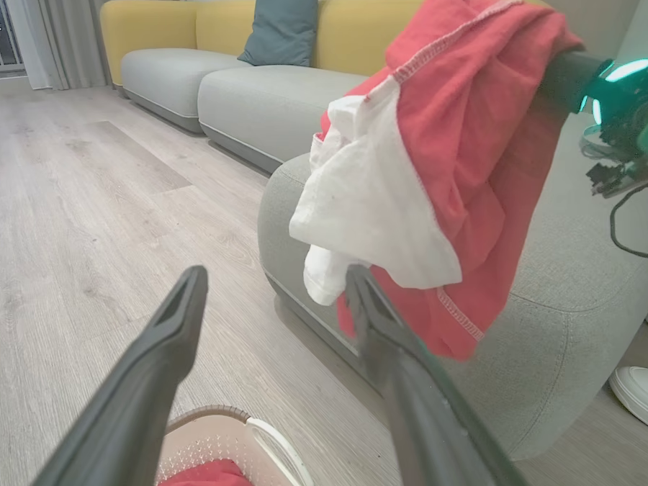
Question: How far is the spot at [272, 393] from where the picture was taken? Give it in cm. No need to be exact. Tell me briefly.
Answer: In camera coordinates, the spot at [272, 393] has a depth of 63 cm.

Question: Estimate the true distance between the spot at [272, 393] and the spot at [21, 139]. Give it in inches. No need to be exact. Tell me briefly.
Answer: The spot at [272, 393] and the spot at [21, 139] are 78 in apart.

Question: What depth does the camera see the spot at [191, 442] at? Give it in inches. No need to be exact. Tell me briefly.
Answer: From the lens, the spot at [191, 442] is about 17 in away.

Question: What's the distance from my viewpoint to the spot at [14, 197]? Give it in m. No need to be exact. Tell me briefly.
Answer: The spot at [14, 197] appears at a camera distance of 1.14 m.

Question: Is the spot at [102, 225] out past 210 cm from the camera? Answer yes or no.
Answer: no

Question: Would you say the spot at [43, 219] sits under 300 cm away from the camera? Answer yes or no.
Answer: yes

